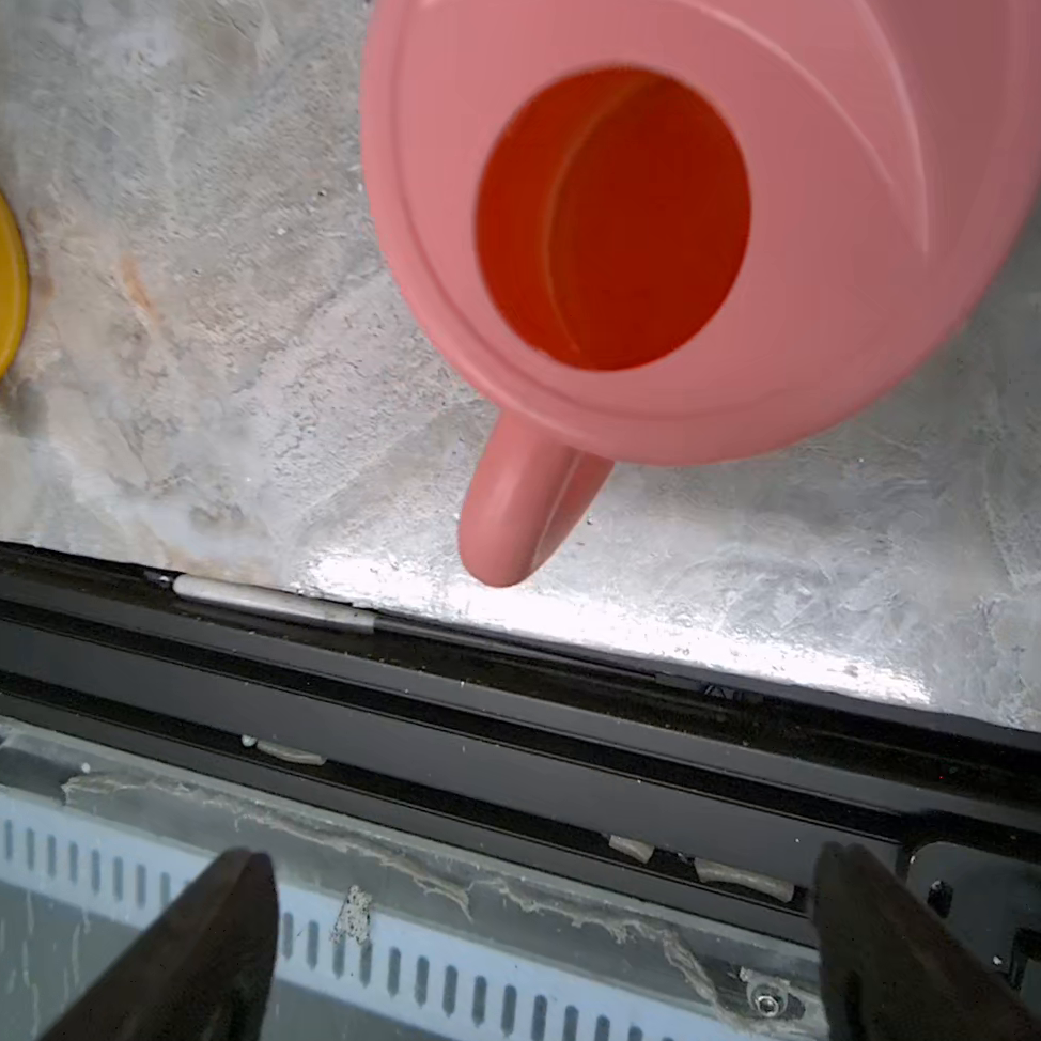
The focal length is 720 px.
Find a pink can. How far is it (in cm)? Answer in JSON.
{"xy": [715, 61], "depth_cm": 9.4}
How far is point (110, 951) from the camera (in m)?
0.292
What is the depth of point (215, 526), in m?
0.257
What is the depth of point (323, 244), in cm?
23.6
